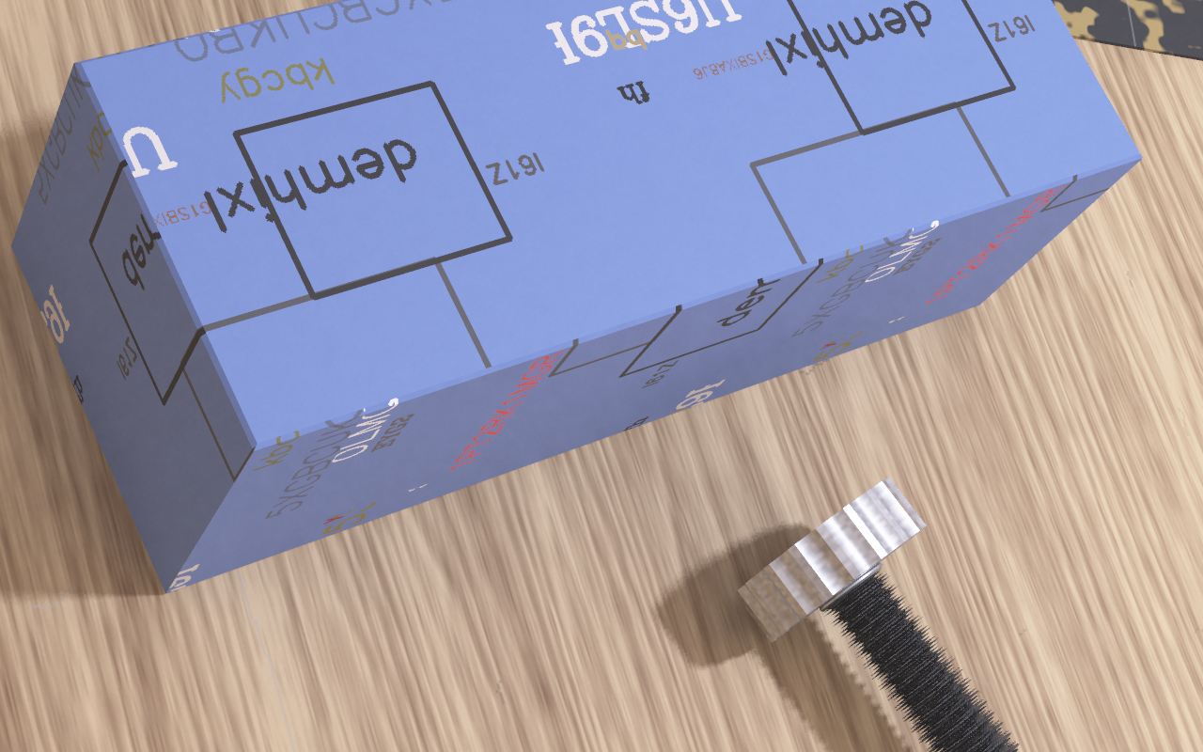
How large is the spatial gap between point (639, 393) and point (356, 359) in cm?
8.6

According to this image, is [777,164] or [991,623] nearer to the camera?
[777,164]

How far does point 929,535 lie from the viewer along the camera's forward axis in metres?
0.520

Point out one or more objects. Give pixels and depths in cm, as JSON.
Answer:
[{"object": "box", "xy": [519, 231], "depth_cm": 43.1}]

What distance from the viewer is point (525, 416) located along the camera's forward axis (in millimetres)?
456

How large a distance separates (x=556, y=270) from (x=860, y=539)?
8.5cm

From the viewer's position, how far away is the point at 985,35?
492 millimetres

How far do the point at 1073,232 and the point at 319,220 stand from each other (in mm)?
220

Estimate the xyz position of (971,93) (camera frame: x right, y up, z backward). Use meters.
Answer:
(0.073, 0.056, -0.484)

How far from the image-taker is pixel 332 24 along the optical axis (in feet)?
1.428

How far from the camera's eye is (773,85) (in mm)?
466

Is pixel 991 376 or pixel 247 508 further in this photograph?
pixel 991 376

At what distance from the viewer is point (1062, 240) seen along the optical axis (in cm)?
56.9

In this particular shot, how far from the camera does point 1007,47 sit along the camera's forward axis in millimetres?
492

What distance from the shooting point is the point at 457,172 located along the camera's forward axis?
0.432m

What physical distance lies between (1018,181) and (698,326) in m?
0.074

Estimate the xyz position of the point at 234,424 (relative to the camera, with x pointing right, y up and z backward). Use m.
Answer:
(-0.060, -0.008, -0.399)

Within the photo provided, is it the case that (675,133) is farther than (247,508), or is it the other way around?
(675,133)
